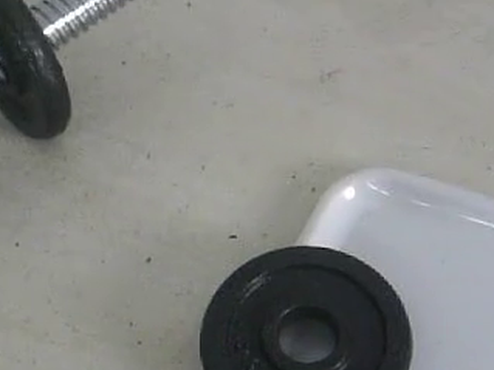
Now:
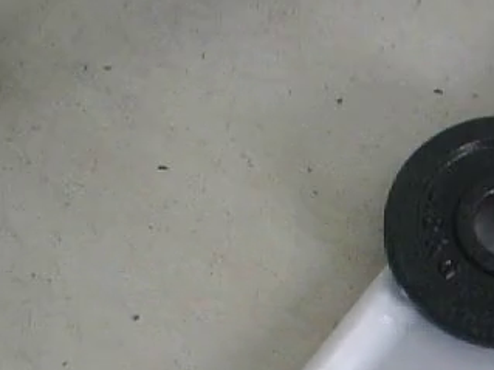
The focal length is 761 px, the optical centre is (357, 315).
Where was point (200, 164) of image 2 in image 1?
[28, 340]
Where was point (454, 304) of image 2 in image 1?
out of view
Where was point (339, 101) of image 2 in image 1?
[148, 260]
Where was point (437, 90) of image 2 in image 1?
[232, 236]
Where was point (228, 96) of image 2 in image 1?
[45, 275]
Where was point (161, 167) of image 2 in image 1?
out of view
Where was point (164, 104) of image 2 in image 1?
out of view
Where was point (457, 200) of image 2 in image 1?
[259, 324]
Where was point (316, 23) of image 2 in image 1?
[116, 199]
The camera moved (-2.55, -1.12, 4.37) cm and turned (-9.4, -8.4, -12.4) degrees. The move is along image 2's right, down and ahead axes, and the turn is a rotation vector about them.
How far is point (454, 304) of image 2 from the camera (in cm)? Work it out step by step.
Same point in image 1: out of view, so can't triangulate
Depth: about 27.1 cm
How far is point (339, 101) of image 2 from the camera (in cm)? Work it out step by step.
Same point in image 1: (148, 260)
Lens distortion: small
With the camera's turn undone = (148, 260) rotated by (9.4, 8.4, 12.4) degrees = (289, 104)
Parallax in x = 289 - 339 = -50 px
Pixels from centre = 289 - 357 = -68 px
Depth = (focal length * move right - pixels from centre * move ahead) / parallax = (761 * (-2.55) - (-68) * 4.37) / (-50) = (-1940.55 - (-297.16)) / (-50) = -1643.39 / (-50) = 32.9 cm
